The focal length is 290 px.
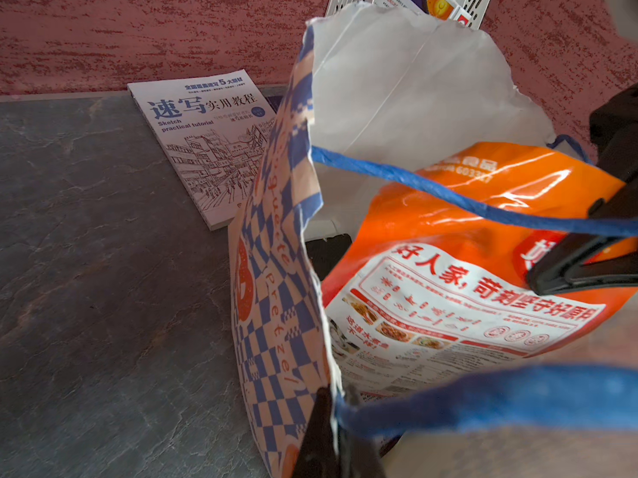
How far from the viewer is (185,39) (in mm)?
473

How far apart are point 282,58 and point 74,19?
0.323 meters

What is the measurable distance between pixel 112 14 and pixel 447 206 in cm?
50.6

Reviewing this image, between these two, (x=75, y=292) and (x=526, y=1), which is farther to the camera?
(x=526, y=1)

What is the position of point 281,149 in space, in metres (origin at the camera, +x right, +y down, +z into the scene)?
(-0.014, -0.032, 0.111)

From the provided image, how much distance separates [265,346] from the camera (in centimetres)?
14.3

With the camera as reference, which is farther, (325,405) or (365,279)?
(365,279)

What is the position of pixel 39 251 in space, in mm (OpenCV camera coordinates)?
(-282, 12, 314)

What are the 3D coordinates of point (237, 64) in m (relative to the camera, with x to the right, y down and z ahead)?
(-0.150, -0.305, 0.551)

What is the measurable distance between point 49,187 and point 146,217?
10.2 centimetres

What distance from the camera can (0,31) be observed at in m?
0.364

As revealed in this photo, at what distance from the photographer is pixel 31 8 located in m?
0.361

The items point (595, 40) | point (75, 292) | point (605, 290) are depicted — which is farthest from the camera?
point (595, 40)

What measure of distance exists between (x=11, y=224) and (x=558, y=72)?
2.942ft

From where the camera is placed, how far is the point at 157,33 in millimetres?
446

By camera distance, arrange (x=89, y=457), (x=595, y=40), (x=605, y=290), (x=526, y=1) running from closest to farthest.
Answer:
(x=605, y=290) → (x=89, y=457) → (x=595, y=40) → (x=526, y=1)

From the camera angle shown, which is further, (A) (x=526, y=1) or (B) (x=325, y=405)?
(A) (x=526, y=1)

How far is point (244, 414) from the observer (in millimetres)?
296

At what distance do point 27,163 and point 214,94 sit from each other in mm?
258

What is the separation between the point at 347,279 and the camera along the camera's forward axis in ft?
0.499

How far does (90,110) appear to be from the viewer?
0.419 meters

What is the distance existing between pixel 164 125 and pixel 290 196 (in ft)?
1.358

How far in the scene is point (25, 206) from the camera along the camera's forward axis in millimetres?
331
